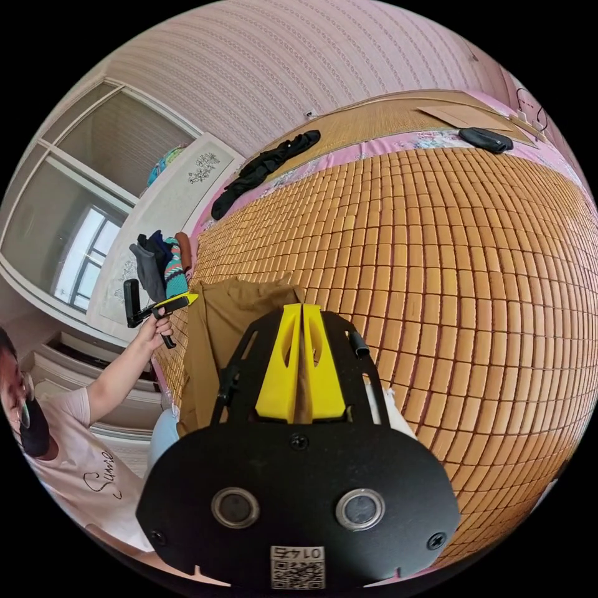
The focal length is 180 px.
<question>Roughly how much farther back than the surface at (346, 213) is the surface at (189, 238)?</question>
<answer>About 50.1 cm.</answer>
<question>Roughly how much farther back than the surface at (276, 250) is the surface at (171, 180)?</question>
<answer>About 49.7 cm.</answer>
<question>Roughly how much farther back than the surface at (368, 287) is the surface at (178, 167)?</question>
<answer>About 66.3 cm.</answer>
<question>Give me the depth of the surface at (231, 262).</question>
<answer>About 52.5 cm.</answer>
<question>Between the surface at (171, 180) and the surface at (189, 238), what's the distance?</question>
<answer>About 66.2 cm.</answer>
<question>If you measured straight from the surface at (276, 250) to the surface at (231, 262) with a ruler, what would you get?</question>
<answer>About 20.4 cm.</answer>
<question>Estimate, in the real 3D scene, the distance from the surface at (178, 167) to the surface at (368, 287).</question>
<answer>About 162.6 cm.</answer>
